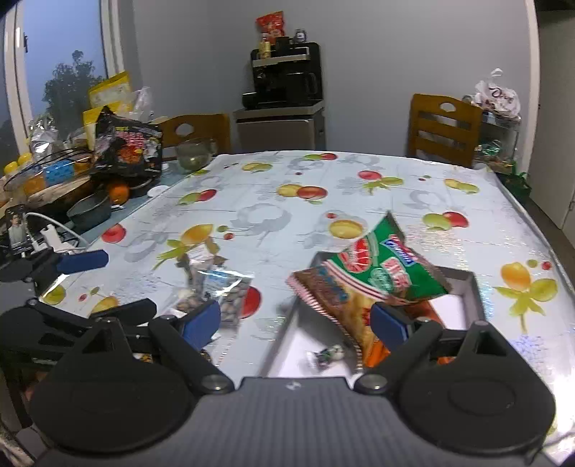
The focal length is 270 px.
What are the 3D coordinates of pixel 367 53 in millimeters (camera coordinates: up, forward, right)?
(1020, 1151, 399)

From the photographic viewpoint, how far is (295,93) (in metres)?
1.258

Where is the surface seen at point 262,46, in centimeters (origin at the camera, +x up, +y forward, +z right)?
(105.2, 115.7, -16.9)

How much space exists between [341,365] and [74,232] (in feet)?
2.101

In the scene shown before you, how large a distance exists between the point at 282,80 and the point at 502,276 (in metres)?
1.384

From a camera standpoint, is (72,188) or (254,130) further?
(254,130)

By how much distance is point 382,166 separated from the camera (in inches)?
24.22

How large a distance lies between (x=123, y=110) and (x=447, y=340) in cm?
101.8

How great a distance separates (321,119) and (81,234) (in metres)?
1.263

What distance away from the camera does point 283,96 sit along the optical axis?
1308 millimetres

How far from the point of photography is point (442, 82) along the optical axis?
3.596 feet

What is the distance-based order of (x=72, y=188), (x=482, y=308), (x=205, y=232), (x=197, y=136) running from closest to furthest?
(x=482, y=308) → (x=205, y=232) → (x=72, y=188) → (x=197, y=136)

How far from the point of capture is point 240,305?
0.289 meters

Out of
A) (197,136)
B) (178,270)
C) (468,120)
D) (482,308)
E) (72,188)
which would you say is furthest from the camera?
(468,120)

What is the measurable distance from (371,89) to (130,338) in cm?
156.0

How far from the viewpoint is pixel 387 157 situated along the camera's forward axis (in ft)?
2.163

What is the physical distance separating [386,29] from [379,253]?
57.28 inches

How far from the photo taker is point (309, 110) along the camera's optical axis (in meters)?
1.142

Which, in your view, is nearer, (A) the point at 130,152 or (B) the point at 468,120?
(A) the point at 130,152

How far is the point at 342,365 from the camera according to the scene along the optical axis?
22.5 centimetres

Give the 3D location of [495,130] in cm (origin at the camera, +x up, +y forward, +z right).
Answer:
(59.5, 104.2, 108.8)

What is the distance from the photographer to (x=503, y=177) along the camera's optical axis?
3.785 feet
